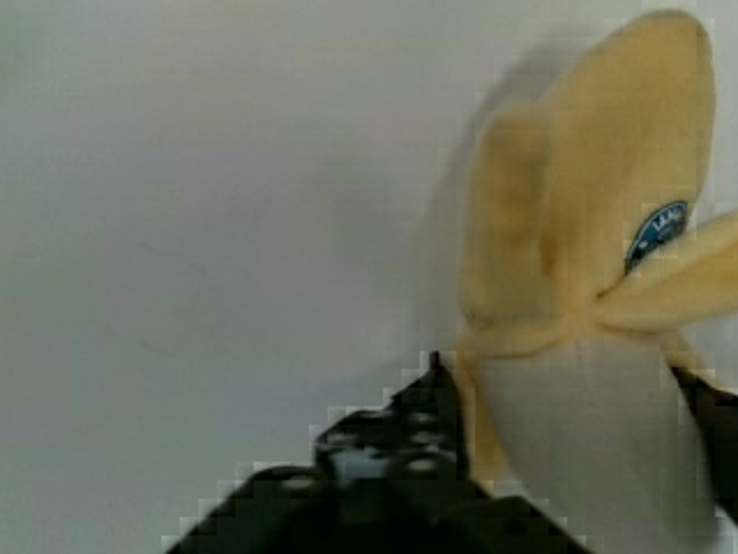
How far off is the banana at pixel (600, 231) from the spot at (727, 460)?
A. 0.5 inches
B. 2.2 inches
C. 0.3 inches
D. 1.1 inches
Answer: B
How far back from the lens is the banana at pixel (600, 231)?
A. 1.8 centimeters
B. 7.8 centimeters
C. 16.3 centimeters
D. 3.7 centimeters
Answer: C
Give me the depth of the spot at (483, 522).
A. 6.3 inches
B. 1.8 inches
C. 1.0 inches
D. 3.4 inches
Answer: D
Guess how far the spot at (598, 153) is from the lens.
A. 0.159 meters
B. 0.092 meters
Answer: A
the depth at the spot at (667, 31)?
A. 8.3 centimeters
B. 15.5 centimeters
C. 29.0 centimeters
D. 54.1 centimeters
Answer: B
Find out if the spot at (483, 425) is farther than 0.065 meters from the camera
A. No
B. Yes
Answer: B
